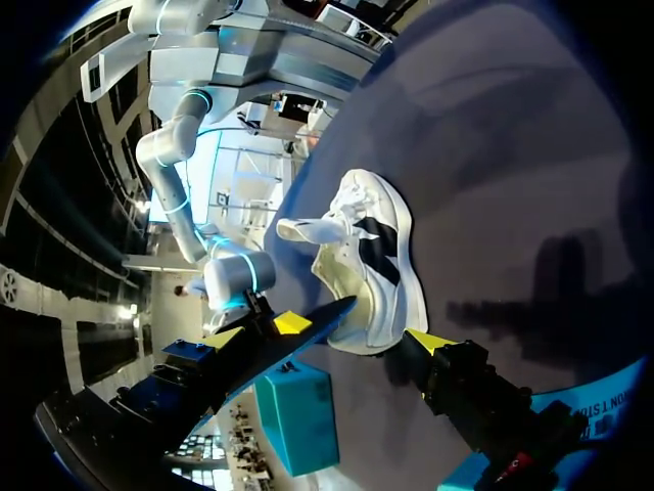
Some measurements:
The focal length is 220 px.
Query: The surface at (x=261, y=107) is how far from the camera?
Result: 244 centimeters
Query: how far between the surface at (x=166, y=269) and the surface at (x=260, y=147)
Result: 540 centimeters
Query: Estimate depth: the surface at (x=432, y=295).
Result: 25 centimeters
